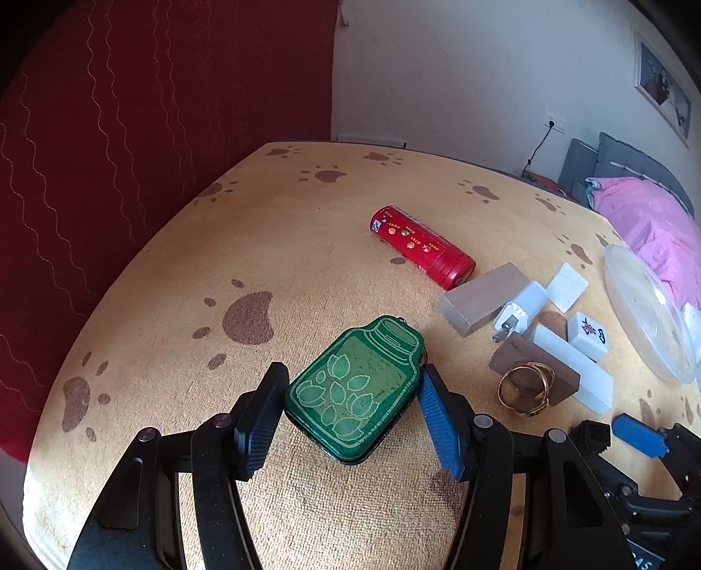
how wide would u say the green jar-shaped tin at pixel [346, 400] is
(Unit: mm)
approx. 40mm
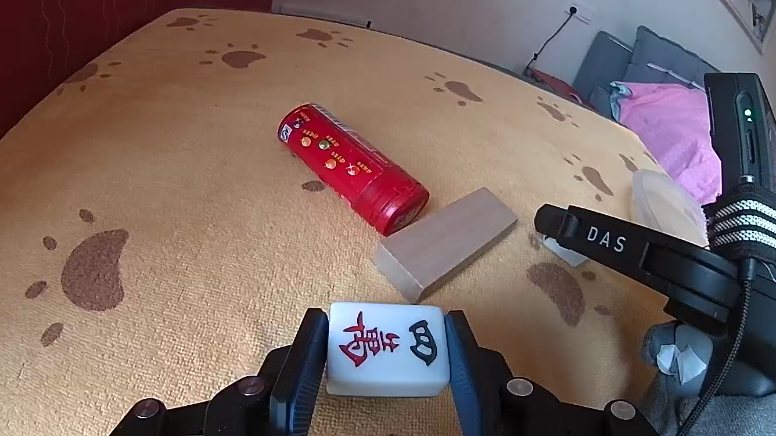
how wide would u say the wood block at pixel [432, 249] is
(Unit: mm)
approx. 31mm
